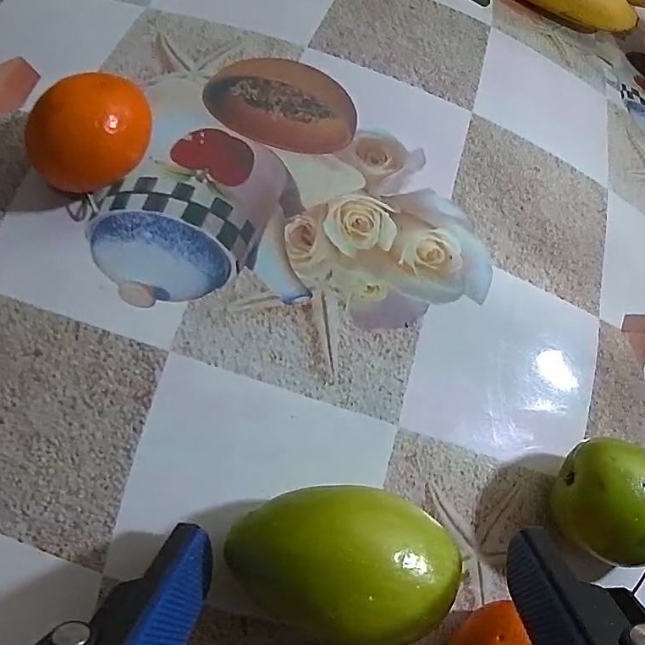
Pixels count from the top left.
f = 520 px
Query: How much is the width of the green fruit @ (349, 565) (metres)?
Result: 0.048
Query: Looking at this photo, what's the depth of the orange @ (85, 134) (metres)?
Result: 0.106
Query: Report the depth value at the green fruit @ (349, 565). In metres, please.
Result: 0.099
